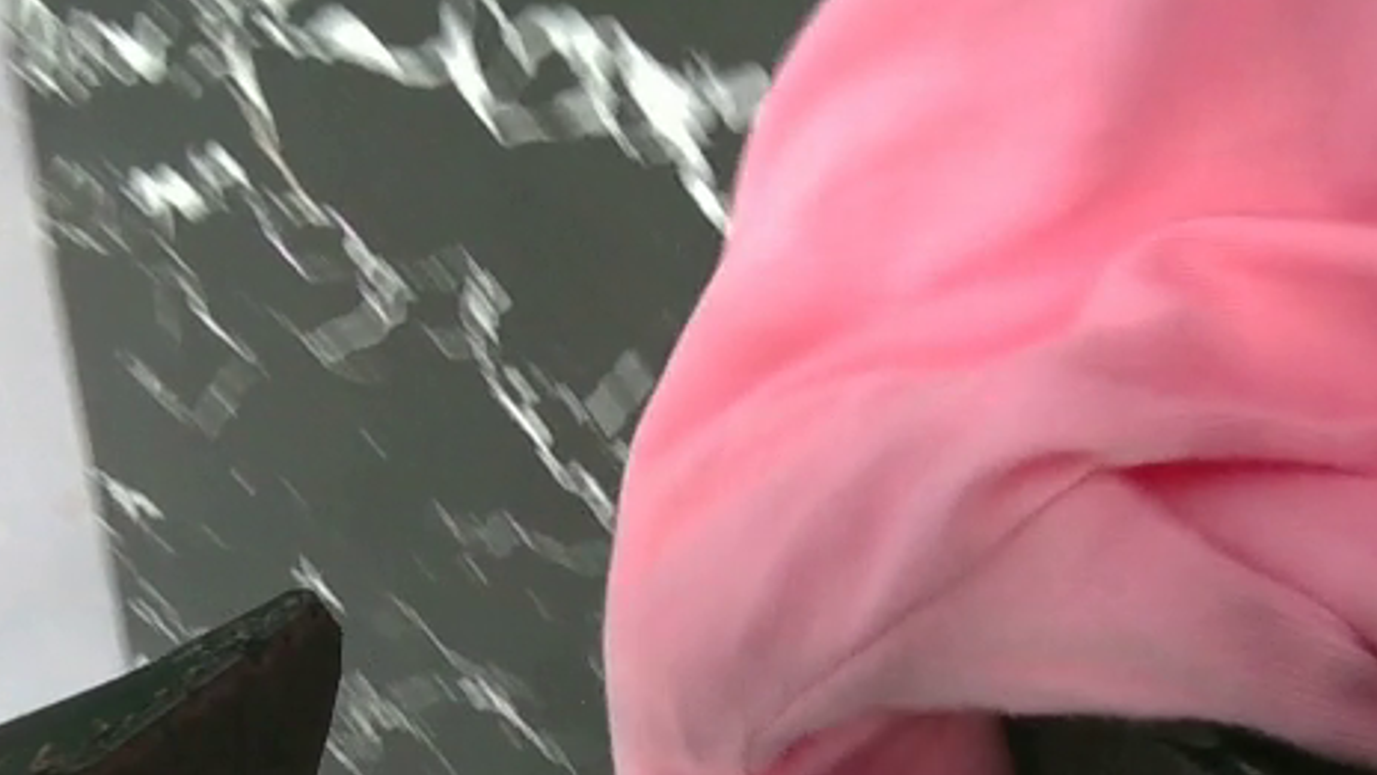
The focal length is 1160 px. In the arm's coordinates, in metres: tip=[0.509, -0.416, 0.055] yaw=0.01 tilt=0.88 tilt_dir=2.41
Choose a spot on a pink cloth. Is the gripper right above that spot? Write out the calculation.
Pink cloth: pixel (1155, 348)
Where the gripper would land: (666, 627)
Gap right in the image ≈ 0.054 m
Gap up in the image ≈ 0.043 m
Image right, in the arm's axes = (cos(yaw), sin(yaw)) = (cos(0.01), sin(0.01)) = (1.000, 0.010)
Image up, in the arm's axes = (-sin(yaw), cos(yaw)) = (-0.010, 1.000)
Move = gap right * image right + gap up * image up = 0.054 * (1.000, 0.010) + 0.043 * (-0.010, 1.000) = (0.054, 0.044) m
Goal = tip + move = (0.509, -0.416) + (0.054, 0.044) = (0.563, -0.372) m
Length of the move = sqrt(0.054^2 + 0.044^2) = 0.070 m
Lined up (within 0.02 m)? 0.070 >= 0.02, so no
